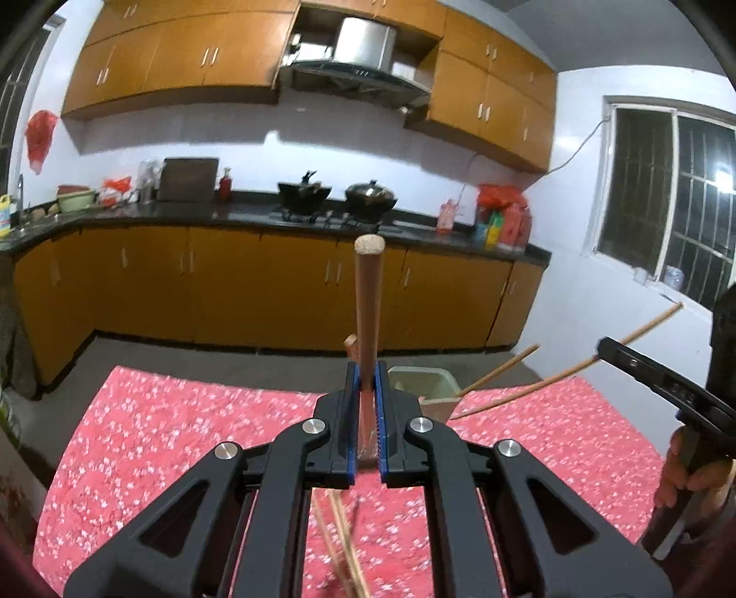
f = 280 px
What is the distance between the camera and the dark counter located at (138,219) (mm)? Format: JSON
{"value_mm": 1025}
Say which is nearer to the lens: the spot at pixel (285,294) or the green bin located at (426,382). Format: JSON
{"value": "green bin located at (426,382)"}
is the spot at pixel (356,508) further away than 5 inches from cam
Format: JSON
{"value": true}
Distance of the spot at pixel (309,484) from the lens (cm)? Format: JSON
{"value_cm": 6.4}
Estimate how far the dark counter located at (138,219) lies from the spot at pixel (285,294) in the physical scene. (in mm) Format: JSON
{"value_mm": 893}
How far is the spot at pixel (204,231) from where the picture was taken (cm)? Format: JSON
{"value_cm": 116.0}
